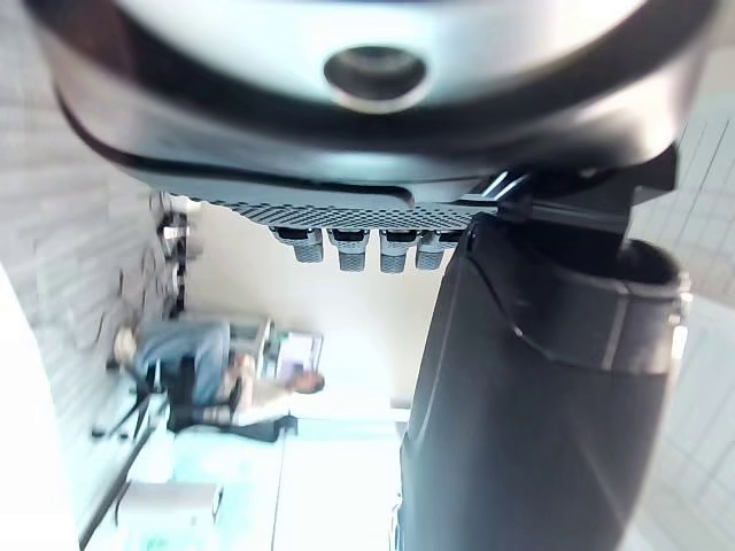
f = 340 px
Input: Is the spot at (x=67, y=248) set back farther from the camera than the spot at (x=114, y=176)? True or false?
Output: false
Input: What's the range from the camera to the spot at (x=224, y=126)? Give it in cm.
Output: The camera is separated from the spot at (x=224, y=126) by 4.4 cm.
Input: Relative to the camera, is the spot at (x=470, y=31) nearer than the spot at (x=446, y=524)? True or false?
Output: true
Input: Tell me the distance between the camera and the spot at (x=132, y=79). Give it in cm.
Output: The camera depth at the spot at (x=132, y=79) is 3.9 cm.
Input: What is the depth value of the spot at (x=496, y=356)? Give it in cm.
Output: The camera sees the spot at (x=496, y=356) at a depth of 5.5 cm.
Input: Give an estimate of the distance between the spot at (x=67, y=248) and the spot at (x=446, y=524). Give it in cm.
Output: The distance from the spot at (x=67, y=248) to the spot at (x=446, y=524) is 170.2 cm.
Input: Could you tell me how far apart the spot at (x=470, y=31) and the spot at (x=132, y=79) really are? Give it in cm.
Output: The 3D distance between the spot at (x=470, y=31) and the spot at (x=132, y=79) comes to 3.8 cm.
